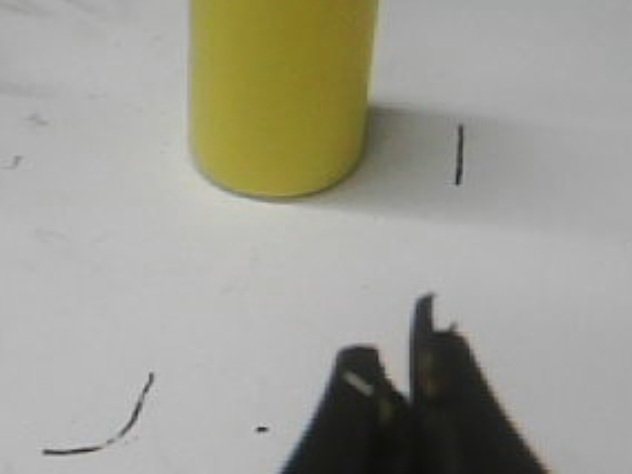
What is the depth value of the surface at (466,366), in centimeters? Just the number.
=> 10.7
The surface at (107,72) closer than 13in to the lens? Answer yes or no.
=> No
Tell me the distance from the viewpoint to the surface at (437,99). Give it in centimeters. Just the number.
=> 43.2
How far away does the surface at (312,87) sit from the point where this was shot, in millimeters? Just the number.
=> 341
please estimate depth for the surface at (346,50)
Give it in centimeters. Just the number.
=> 33.8
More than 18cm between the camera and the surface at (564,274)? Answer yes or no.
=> Yes
